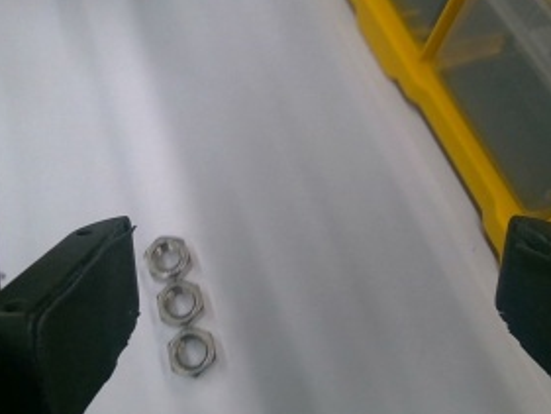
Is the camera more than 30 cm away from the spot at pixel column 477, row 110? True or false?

False

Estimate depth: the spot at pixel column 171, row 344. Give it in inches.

Close to 8.0 in.

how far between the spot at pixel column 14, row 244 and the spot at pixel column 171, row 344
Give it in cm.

It's about 9.7 cm.

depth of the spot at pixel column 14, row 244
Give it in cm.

21.8 cm or so.

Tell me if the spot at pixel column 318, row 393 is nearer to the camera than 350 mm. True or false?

True

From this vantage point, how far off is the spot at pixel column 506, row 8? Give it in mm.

Its depth is about 184 mm.

